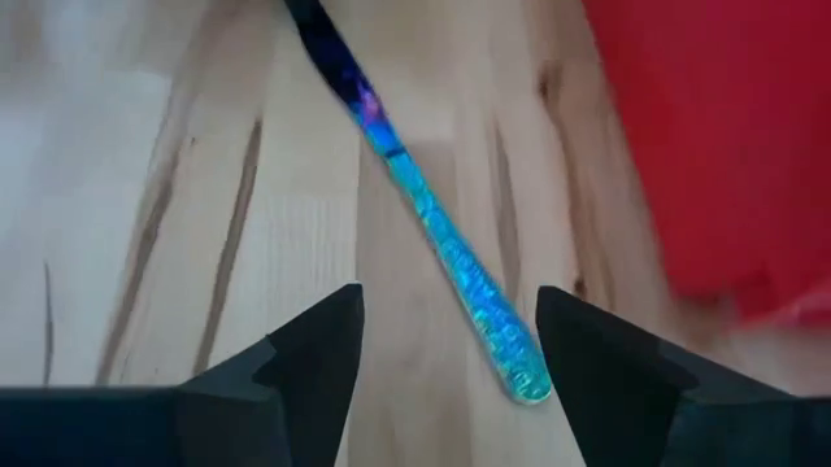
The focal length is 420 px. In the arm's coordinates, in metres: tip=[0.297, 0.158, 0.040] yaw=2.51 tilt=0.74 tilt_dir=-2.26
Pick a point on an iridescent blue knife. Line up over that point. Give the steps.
Iridescent blue knife: at (509, 343)
Where the gripper would land: (430, 335)
Error right in the picture ≈ 0.030 m
Error up in the picture ≈ -0.003 m
Picture right, in the arm's axes = (cos(yaw), sin(yaw)) = (cos(2.51), sin(2.51)) = (-0.807, 0.590)
Picture up, in the arm's axes = (-sin(yaw), cos(yaw)) = (-0.590, -0.807)
Move = error right * picture right + error up * picture up = 0.030 * (-0.807, 0.590) + (-0.003) * (-0.590, -0.807) = (-0.022, 0.020) m
Target = tip + move = (0.297, 0.158) + (-0.022, 0.020) = (0.275, 0.178) m
Distance to move = sqrt((-0.022)^2 + 0.020^2) = 0.030 m
Already lined up (within 0.02 m)? 0.030 >= 0.02, so no
